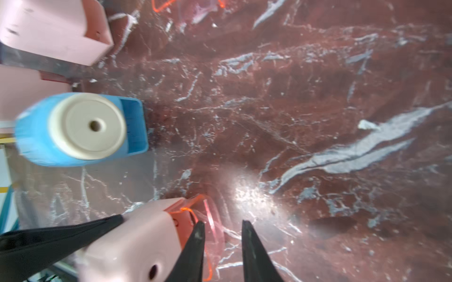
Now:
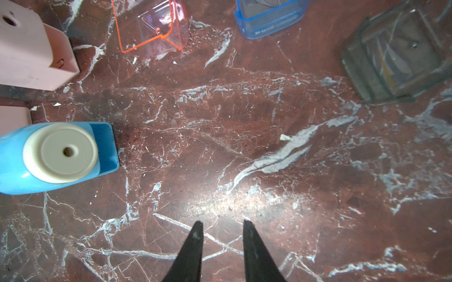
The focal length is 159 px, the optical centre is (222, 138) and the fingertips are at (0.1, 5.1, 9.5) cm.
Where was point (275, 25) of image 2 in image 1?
out of view
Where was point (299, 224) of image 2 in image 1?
[376, 250]
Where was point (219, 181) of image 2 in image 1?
[261, 176]
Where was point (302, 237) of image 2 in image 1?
[378, 268]
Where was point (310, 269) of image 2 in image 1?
out of view
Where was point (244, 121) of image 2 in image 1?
[303, 100]
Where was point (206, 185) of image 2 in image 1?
[243, 179]
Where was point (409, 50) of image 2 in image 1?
out of view
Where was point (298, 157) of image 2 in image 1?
[388, 154]
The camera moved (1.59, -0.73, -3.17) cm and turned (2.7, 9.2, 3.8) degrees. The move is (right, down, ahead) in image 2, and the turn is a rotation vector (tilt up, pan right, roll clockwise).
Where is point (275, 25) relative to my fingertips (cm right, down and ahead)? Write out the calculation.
In image 1: out of view, so can't triangulate
Depth ≈ 13.5 cm
Right of the camera ≈ 4.6 cm
Down from the camera ≈ -9.0 cm
Offset = (right, down, depth) - fingertips = (4.6, -9.0, 13.5) - (0.1, 5.1, 9.5) = (4.5, -14.1, 4.0) cm
Is that point where the fingertips would close? no
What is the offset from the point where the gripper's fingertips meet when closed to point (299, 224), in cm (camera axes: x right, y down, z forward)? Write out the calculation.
In image 1: (376, 250)
Lens distortion: small
Corrected for the turn = (376, 250) rotated by (-2.7, -9.2, -3.8) degrees = (343, 237)
Shift in x = 343 - 299 = 44 px
Pixels from centre = 343 - 222 = 121 px
Depth = (focal length · move right - pixels from centre · move ahead) / shift = (159 · 1.59 - 121 · (-3.17)) / 44 = (252.81 - (-383.57)) / 44 = 636.38 / 44 = 14.5 cm
Right of the camera ≈ 7.1 cm
Down from the camera ≈ 7.3 cm
Offset = (right, down, depth) - fingertips = (7.1, 7.3, 14.5) - (0.1, 5.1, 9.5) = (7.0, 2.2, 5.0) cm
Is that point where the fingertips would close? no
